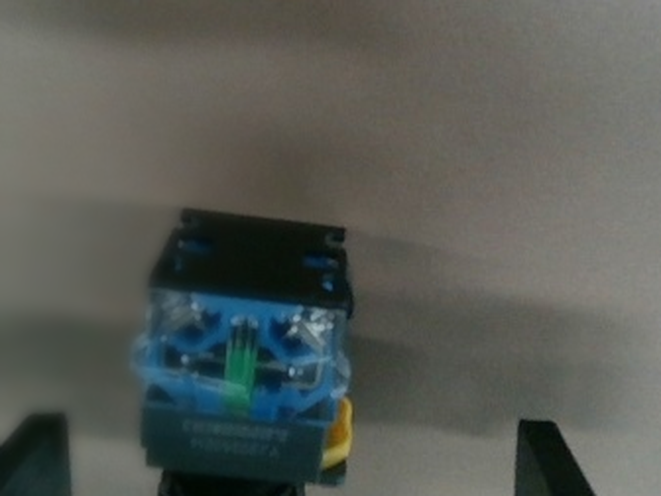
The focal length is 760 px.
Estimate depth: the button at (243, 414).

13.2 cm

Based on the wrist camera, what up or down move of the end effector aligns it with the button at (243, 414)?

Up 1.9 cm

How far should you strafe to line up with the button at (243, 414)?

Left 0.8 cm

